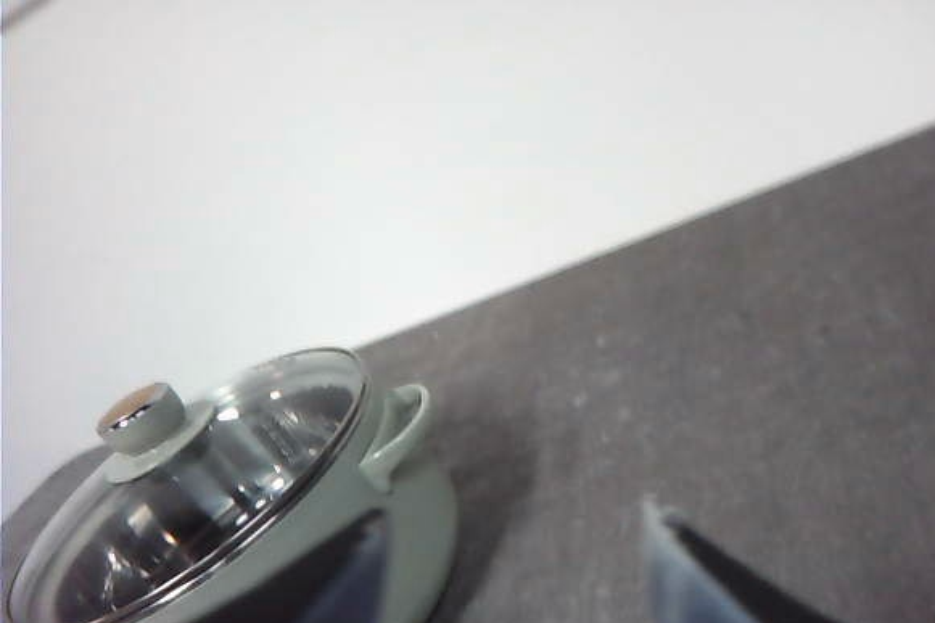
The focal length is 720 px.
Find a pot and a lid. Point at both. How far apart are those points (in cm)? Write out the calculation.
Pot: pixel (201, 559), depth ~ 34.7 cm
Lid: pixel (198, 475), depth ~ 44.3 cm
Gap across the image ~ 5.3 cm
Depth gap = 44.3 - 34.7 = 9.6 cm
Distance = sqrt(gap across the image**2 + depth gap**2) = sqrt(5.3**2 + 9.6**2) = 11.0 cm
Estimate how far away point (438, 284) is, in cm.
82.0
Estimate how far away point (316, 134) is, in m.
0.733
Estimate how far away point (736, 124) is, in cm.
68.6
